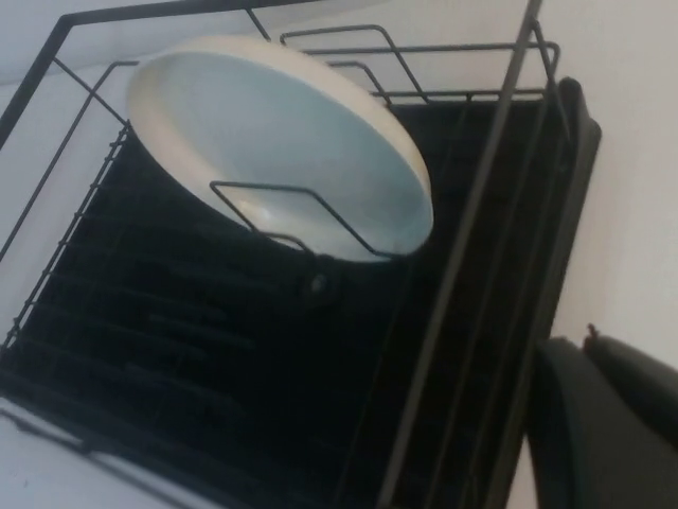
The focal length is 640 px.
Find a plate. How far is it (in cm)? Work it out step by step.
Pixel: (287, 137)
Edges: (129, 81), (431, 202)
Size in the image = √((431 - 129)² + (202 - 81)²) = 325 px
Real size ≈ 17.6 cm
Depth = focal length × real size / size in the image = 640 × 17.6 / 325 = 34.7 cm
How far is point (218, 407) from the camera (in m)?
0.437
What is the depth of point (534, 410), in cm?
11.5
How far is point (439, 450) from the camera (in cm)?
33.8
